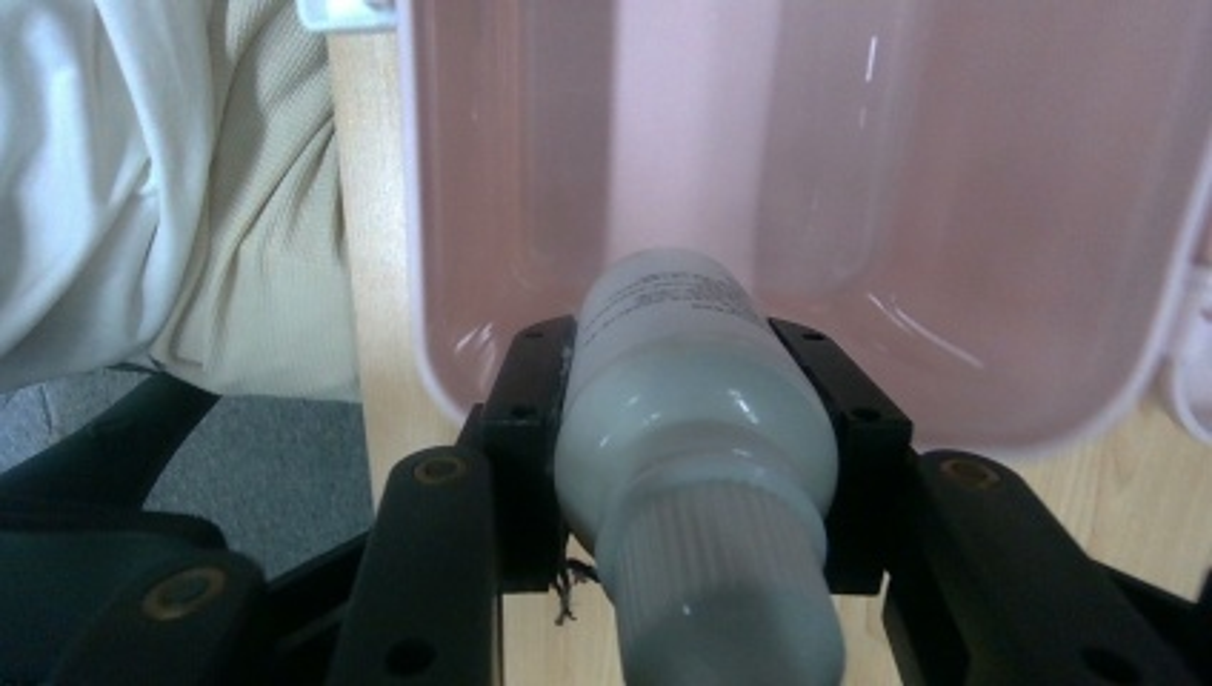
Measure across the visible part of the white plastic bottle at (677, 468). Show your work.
Physical size ~ 3.3 cm
Endpoints: (555, 472), (835, 464)
Apparent size = sqrt((835 - 555)**2 + (472 - 464)**2) = 280 px
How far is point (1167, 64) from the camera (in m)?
0.137
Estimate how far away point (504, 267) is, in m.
0.243
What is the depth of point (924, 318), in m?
0.226
